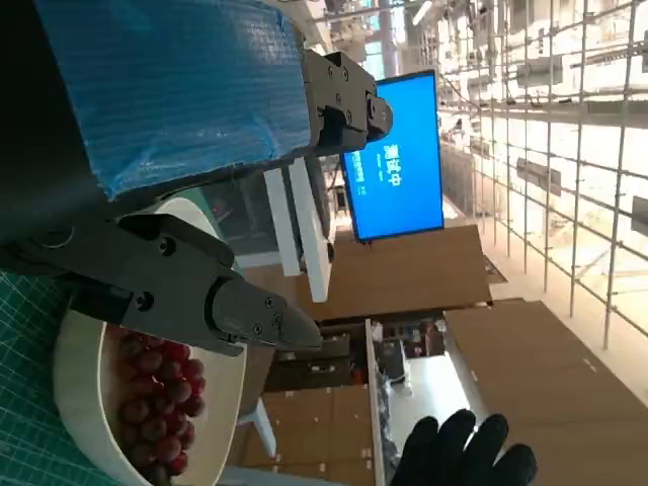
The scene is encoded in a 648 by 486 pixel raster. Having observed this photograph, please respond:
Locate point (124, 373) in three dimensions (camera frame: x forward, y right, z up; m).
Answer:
(0.319, -0.161, -0.103)

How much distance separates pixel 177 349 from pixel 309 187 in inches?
45.71

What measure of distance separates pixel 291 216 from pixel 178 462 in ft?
3.900

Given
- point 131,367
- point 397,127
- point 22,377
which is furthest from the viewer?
point 397,127

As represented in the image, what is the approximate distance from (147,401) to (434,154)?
1450 mm

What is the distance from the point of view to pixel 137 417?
307 millimetres

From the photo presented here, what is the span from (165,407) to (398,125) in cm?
138.3

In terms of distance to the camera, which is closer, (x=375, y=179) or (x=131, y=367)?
(x=131, y=367)

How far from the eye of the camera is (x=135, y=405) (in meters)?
0.311

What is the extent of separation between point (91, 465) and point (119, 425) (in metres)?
0.037

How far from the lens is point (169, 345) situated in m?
0.342

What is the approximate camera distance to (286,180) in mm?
1413

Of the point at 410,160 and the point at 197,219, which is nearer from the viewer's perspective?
the point at 197,219

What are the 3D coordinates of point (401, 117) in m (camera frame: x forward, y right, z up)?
(1.489, 0.296, 0.480)

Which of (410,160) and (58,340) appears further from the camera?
(410,160)

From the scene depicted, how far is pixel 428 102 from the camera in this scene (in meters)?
1.463

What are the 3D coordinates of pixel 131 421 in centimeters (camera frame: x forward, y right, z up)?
(30.7, -14.9, -13.7)

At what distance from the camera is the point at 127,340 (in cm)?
32.1

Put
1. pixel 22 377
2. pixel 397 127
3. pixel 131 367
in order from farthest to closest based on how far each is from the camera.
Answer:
1. pixel 397 127
2. pixel 131 367
3. pixel 22 377

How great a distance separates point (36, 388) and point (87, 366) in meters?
0.035

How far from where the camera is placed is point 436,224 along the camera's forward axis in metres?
1.696

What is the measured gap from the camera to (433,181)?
1609mm

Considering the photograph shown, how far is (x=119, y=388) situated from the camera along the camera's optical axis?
314mm
